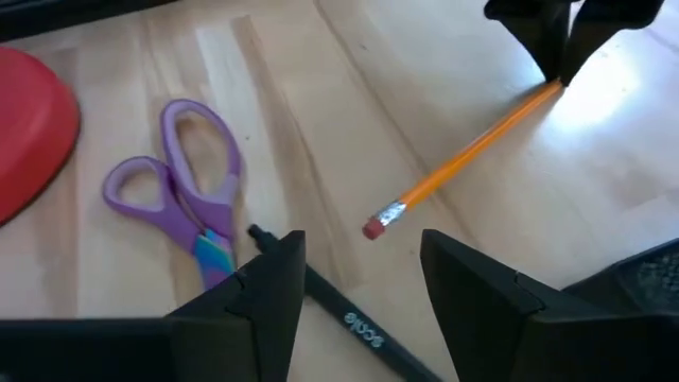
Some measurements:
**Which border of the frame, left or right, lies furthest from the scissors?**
right

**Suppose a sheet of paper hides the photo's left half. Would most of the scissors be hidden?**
yes

